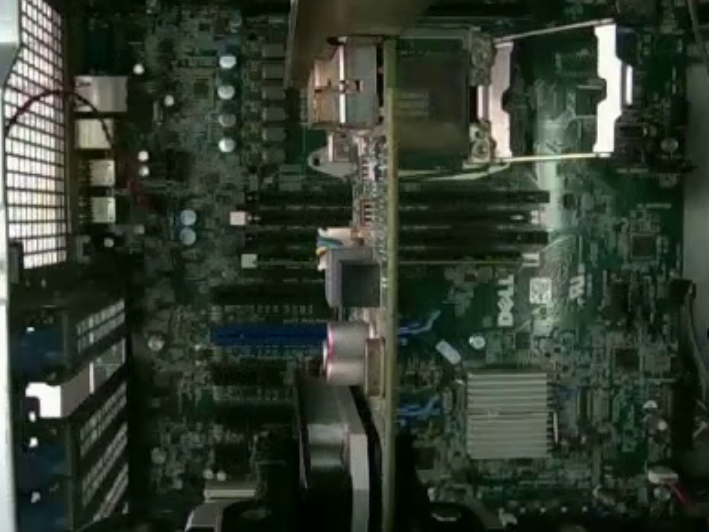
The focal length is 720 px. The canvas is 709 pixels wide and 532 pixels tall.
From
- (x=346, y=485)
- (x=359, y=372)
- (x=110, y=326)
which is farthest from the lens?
(x=110, y=326)

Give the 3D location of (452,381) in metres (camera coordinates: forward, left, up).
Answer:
(0.379, -0.050, -0.059)

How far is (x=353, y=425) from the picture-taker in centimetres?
13.4

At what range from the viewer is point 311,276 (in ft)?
1.200

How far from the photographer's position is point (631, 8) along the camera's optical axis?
369 mm

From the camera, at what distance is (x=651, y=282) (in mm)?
386

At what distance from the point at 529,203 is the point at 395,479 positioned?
0.268 meters

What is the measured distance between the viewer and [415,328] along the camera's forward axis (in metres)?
0.369

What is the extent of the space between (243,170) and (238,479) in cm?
15.8

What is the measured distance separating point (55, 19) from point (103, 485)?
0.670 ft

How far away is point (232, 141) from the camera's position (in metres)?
0.350

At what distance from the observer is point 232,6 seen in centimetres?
35.3

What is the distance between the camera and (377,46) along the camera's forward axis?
0.128 m

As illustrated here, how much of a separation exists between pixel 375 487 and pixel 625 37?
0.319 meters

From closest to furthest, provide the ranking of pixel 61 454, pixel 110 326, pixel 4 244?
pixel 4 244 < pixel 61 454 < pixel 110 326

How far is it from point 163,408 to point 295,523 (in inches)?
10.62

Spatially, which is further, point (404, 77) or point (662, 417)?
point (662, 417)

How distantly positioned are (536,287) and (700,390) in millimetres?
104

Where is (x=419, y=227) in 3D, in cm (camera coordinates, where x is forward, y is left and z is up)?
(36.9, -3.2, 2.0)

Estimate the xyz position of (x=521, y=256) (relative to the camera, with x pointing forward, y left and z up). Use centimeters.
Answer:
(37.6, -8.5, 0.5)

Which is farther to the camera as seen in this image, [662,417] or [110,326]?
[662,417]

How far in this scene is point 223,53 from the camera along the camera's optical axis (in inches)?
13.97

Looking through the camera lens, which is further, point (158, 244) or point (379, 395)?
point (158, 244)
